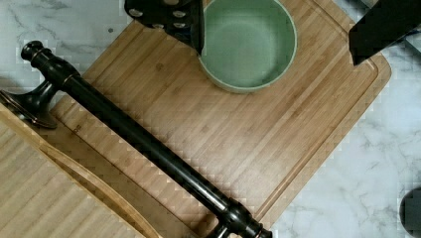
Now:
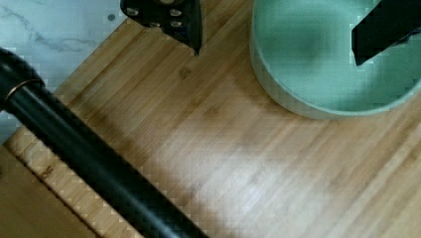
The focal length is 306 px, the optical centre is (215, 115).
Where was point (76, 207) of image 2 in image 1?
[97, 148]
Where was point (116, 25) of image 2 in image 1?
[114, 35]
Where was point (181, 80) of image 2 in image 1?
[157, 71]
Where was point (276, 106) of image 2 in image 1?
[216, 86]
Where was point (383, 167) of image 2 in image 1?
[278, 120]
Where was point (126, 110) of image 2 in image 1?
[124, 90]
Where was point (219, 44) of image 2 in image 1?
[181, 48]
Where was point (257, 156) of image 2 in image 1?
[205, 116]
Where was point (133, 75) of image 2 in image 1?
[127, 69]
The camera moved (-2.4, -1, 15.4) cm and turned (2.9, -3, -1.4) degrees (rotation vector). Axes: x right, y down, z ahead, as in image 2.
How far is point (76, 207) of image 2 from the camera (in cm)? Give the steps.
Same point in image 1: (97, 148)
Lens distortion: small
With the camera's turn undone = (97, 148) rotated by (-2.9, 3, 1.4) degrees = (113, 160)
Parallax in y = 160 − 207 = -47 px
Pixels from centre = 160 − 115 = 45 px
Depth = (focal length × move down − pixels from centre × move ahead) ÷ parallax = (306 × (-1) − 45 × 15.4) ÷ (-47) = (-306 − 693) ÷ (-47) = -999 ÷ (-47) = 21.3 cm
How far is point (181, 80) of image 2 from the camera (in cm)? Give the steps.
Same point in image 1: (157, 71)
Lens distortion: small
With the camera's turn undone = (157, 71) rotated by (-2.9, 3, 1.4) degrees = (175, 86)
Parallax in x = 175 − 181 = -6 px, too small to triangulate
Depth ≈ 23.6 cm
